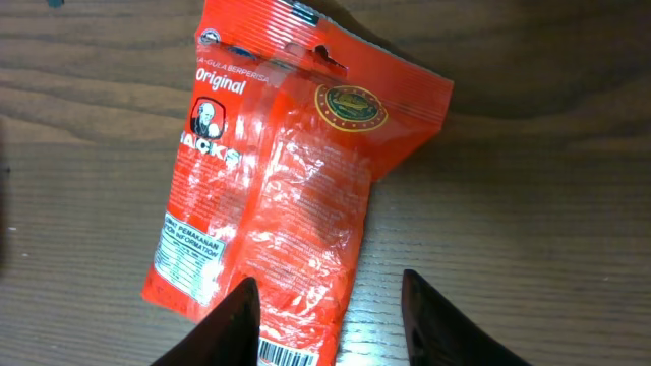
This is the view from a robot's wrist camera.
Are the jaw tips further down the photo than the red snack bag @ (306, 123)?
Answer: yes
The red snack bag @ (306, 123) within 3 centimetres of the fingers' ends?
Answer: no
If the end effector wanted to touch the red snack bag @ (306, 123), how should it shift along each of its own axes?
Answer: left by 0.6 centimetres, up by 3.9 centimetres, forward by 5.1 centimetres
